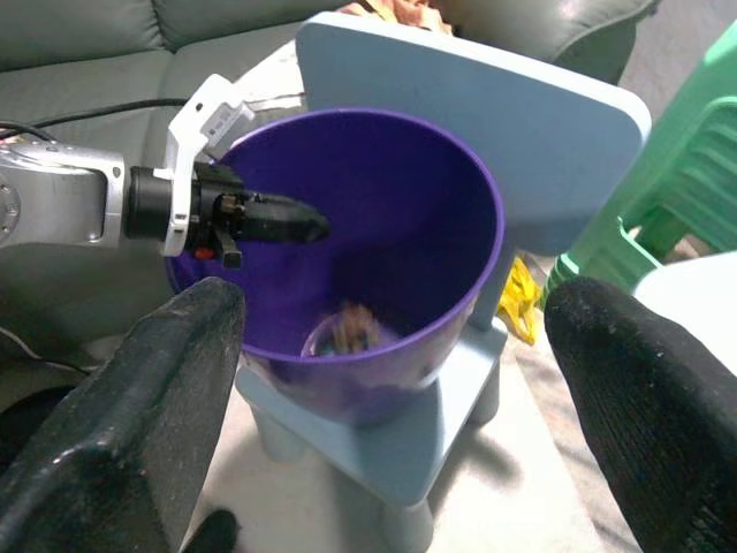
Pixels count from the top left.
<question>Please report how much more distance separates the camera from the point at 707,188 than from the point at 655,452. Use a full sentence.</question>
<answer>The distance from the camera to the point at 707,188 exceeds that to the point at 655,452 by 0.536 m.</answer>
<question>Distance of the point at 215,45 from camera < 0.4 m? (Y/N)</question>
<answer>N</answer>
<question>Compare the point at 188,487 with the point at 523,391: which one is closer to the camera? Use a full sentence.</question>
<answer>Comparing the point at 188,487 with the point at 523,391, the nearer to the camera is the point at 188,487.</answer>
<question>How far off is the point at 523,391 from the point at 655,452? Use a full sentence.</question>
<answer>The direct distance between the point at 655,452 and the point at 523,391 works out to 0.890 m.</answer>
